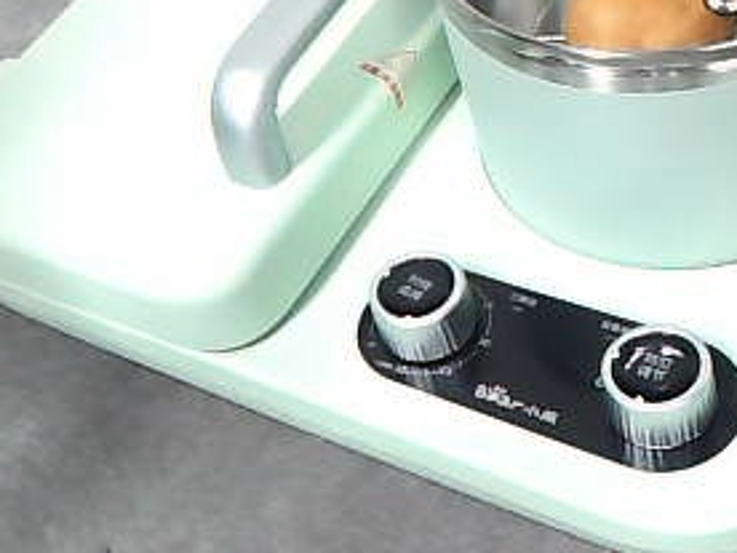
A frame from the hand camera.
### Does the camera see the small steamer @ [703, 145] from a shorter distance than the spot at [578, 271]? (yes/no)
yes

### Does the camera see the spot at [89, 458] from a shorter distance than the spot at [260, 81]? (yes/no)
no

### Does the camera see the spot at [476, 396] from a shorter distance than the spot at [468, 158]? (yes/no)
yes

